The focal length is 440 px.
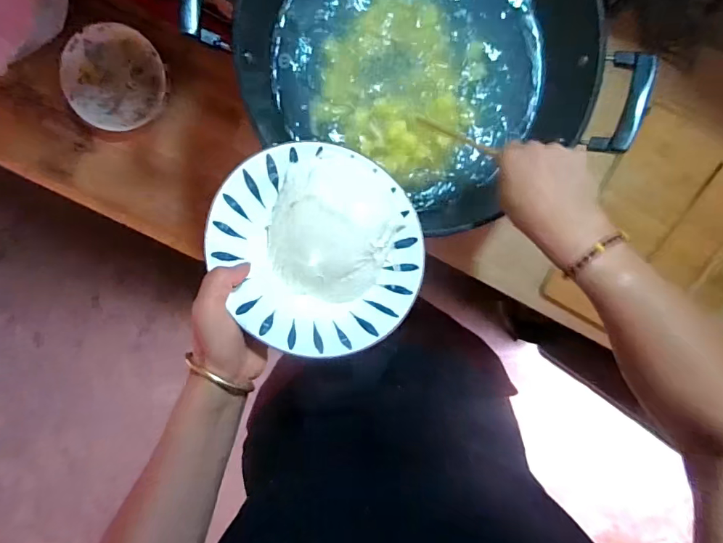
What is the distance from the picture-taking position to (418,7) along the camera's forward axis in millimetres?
522

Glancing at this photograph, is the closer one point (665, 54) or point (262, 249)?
point (262, 249)

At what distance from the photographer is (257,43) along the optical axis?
1.598 feet

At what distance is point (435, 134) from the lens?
21.37 inches

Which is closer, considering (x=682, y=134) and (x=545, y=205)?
(x=545, y=205)

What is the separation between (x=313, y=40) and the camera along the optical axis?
0.52 meters

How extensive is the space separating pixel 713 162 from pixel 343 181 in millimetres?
636

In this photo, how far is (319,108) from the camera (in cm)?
53.2

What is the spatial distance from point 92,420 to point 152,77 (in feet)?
4.50

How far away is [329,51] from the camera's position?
20.67 inches

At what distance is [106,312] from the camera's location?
1591 mm

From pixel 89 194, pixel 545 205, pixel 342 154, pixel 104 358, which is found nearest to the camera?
pixel 545 205

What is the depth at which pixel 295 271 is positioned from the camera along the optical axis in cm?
42.4

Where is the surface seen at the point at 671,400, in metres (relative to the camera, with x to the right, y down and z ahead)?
(0.235, 0.098, 0.337)

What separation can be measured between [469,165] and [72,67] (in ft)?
2.44

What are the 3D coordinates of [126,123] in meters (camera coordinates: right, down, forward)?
(-0.436, -0.274, 0.824)

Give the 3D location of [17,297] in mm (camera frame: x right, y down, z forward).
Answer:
(-1237, 93, 1596)

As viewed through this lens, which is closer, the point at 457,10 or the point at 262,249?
the point at 262,249

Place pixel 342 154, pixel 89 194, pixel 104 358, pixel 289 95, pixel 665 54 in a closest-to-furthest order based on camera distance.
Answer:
pixel 342 154 < pixel 289 95 < pixel 665 54 < pixel 89 194 < pixel 104 358

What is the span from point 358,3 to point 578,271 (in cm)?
39.2

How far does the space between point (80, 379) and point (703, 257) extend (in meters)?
1.86

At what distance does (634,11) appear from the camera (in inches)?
24.49

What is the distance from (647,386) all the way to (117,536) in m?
0.42
